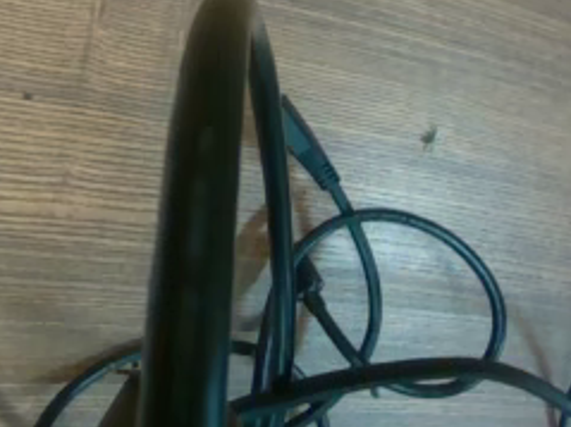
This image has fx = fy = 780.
Work out how far the point at (60, 98) is from the camera's viewpoint. Give it in centimeters. Leave out the unit.
Answer: 27.9
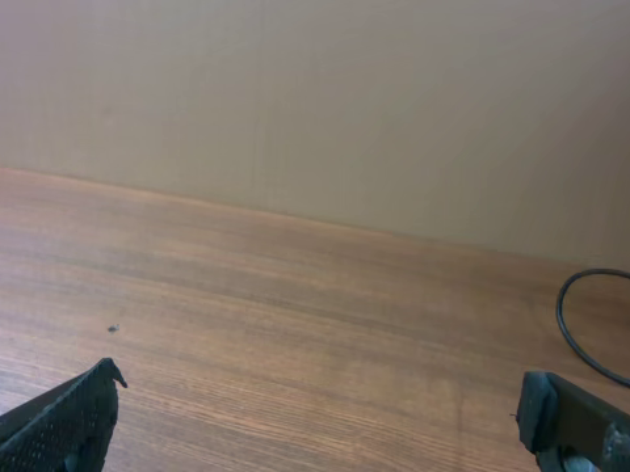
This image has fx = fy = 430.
Work out how far the point at (169, 354) is from the camera's viewpoint. Give it in centimeters. Leave out the unit.
Answer: 36.4
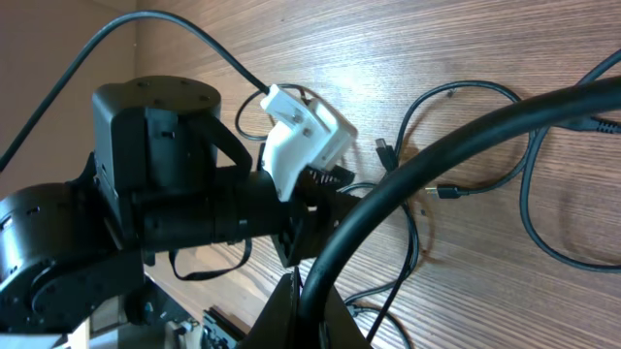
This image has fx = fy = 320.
Work out how far the point at (139, 210) is from the camera's viewpoint. Give it in centimeters. Leave out the unit.
Answer: 20.3
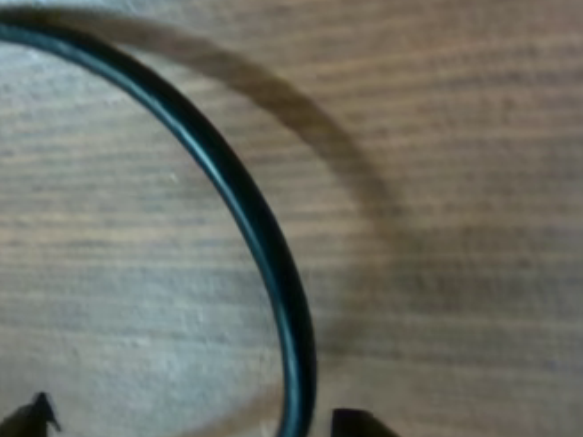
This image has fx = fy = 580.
Work out how far the point at (212, 258) is from the camera's viewpoint. Give it in centimeters. Leave out the unit.
Answer: 11.7
